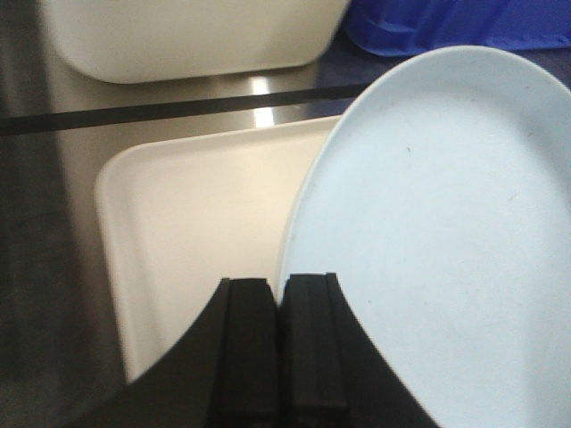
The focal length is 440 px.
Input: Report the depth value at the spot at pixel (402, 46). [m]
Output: Maybe 0.422m.
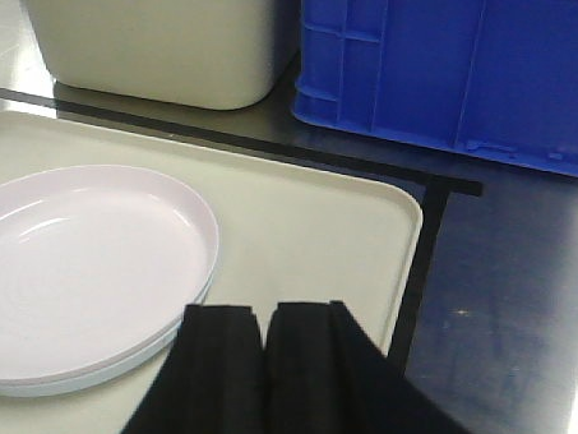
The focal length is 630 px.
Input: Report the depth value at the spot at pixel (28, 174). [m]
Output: Maybe 0.478m.
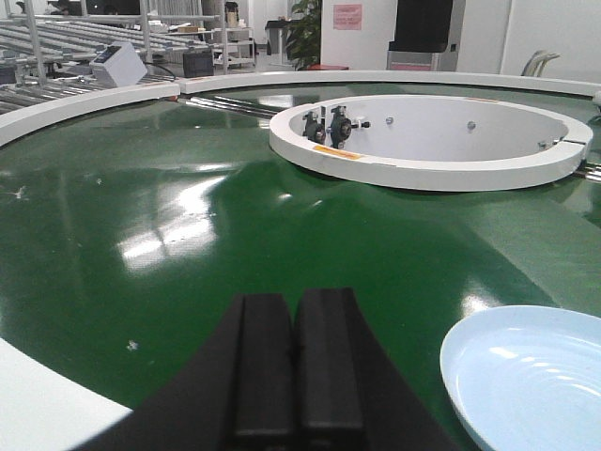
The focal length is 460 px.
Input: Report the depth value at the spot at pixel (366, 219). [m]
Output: Maybe 0.578m.
